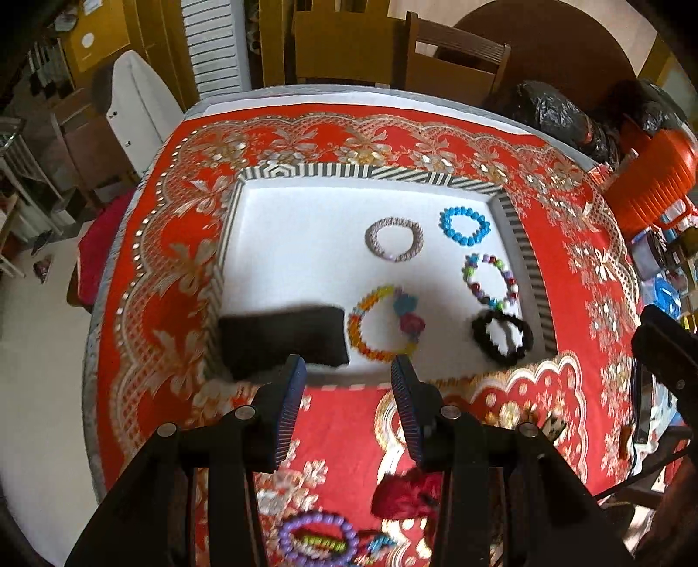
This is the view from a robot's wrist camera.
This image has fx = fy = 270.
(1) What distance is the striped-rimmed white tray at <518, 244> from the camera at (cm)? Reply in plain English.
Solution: Measured from the camera, the striped-rimmed white tray at <518, 244> is 28 centimetres away.
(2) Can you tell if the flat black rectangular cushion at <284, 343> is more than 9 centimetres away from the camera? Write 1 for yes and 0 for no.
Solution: 1
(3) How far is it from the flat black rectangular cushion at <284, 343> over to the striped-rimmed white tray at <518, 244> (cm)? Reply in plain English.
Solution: The actual distance between the flat black rectangular cushion at <284, 343> and the striped-rimmed white tray at <518, 244> is close to 29 centimetres.
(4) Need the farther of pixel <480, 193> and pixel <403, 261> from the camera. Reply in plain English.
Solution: Between pixel <480, 193> and pixel <403, 261>, the object deeper in the scene is pixel <480, 193>.
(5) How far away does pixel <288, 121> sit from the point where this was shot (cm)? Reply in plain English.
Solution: Pixel <288, 121> sits 37 centimetres from the camera.
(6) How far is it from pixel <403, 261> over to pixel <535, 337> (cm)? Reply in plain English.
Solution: Taking depth into account, pixel <403, 261> and pixel <535, 337> are 17 centimetres apart.
